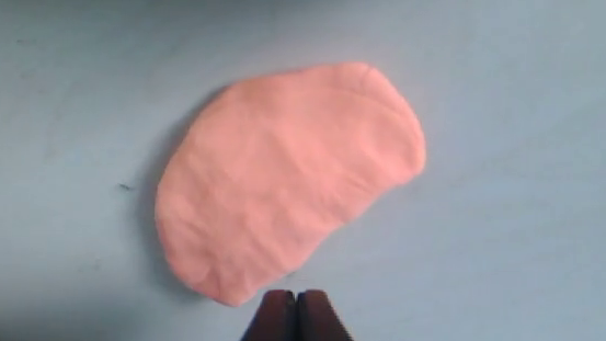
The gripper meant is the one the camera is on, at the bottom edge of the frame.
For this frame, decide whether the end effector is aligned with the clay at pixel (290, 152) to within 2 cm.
no

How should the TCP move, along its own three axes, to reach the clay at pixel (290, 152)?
0.1 cm to the left / 3.5 cm up / 2.2 cm forward

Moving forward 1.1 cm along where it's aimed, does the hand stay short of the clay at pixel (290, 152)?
yes

